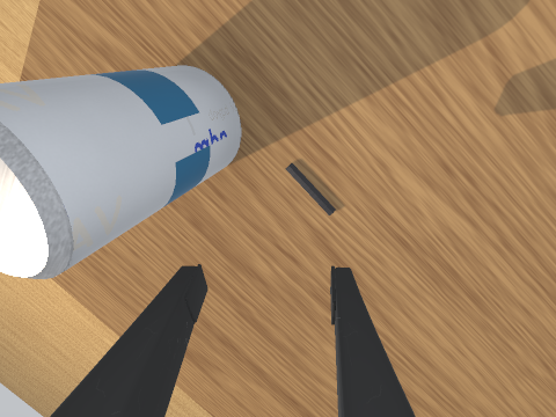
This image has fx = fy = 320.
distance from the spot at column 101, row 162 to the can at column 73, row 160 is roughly one centimetre
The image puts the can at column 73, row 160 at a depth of eleven centimetres.
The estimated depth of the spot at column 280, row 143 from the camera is twenty centimetres.
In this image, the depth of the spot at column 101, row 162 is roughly eleven centimetres.
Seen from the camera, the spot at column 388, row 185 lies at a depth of eighteen centimetres.
